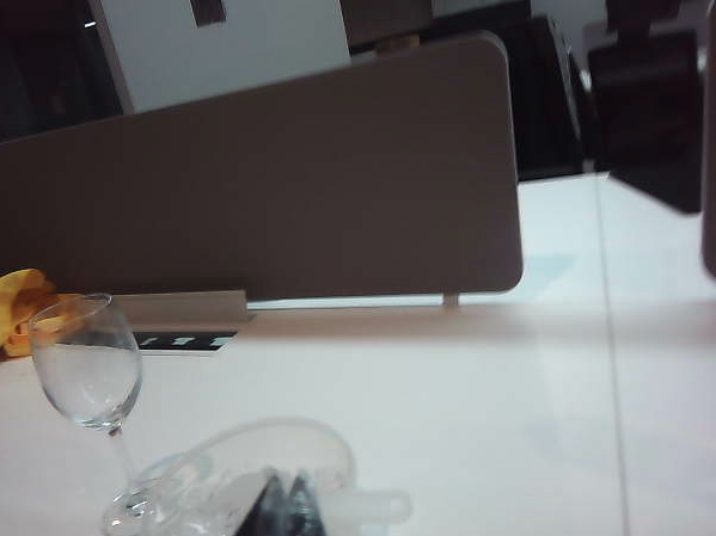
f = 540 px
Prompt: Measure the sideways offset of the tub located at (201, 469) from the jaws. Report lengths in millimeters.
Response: left: 109 mm

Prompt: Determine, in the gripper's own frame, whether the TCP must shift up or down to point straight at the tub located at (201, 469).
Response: down

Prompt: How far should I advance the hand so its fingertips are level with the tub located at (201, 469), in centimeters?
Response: 23.0 cm

